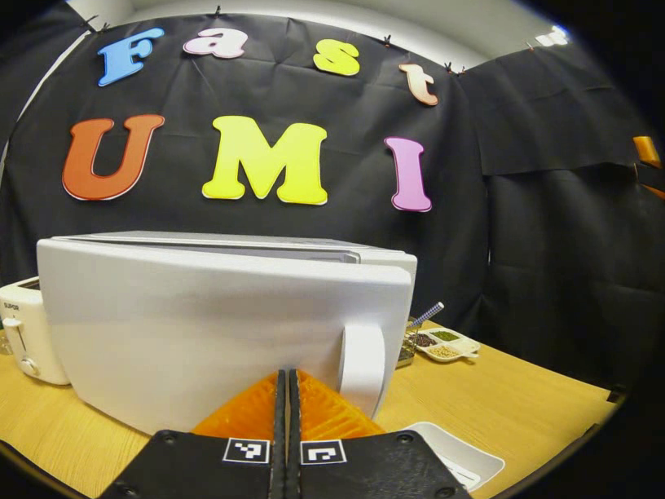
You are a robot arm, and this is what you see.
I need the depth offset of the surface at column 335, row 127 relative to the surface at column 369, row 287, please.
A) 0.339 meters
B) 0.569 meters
B)
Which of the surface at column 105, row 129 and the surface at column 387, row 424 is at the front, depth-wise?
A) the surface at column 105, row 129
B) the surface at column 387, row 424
B)
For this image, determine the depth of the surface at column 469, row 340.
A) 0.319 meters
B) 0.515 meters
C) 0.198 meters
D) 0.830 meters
B)
